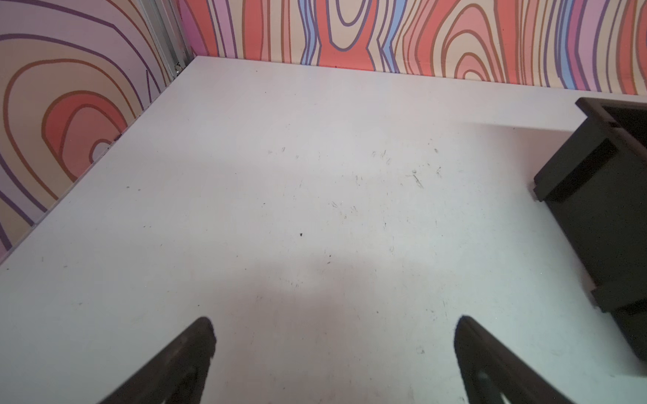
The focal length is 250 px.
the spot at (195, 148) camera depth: 260 millimeters
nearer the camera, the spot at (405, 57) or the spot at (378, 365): The spot at (378, 365)
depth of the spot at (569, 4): 316 millimeters
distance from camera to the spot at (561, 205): 208 millimeters
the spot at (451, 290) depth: 176 millimeters
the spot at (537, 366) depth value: 150 millimeters
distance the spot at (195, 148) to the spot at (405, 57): 334 millimeters
